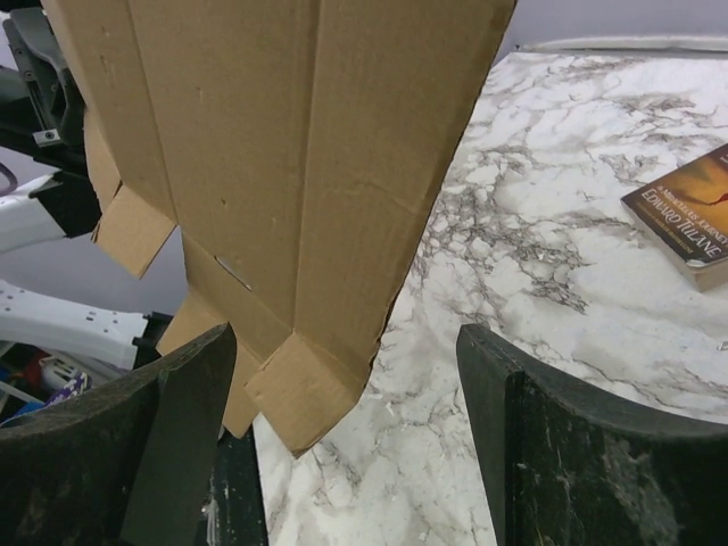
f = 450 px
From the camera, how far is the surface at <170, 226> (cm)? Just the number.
25
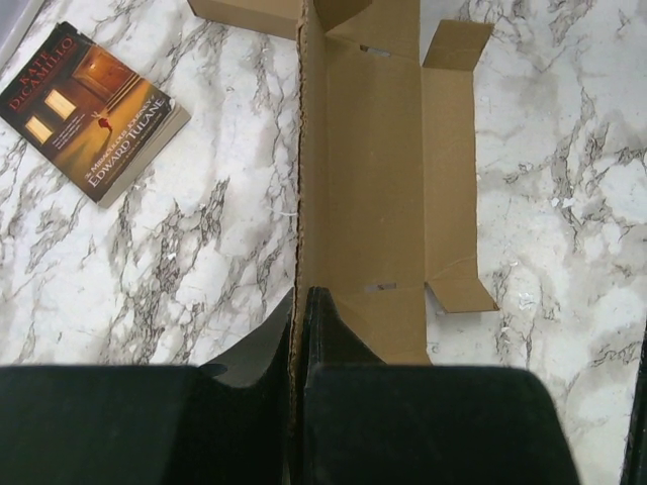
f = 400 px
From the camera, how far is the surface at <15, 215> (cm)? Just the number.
41
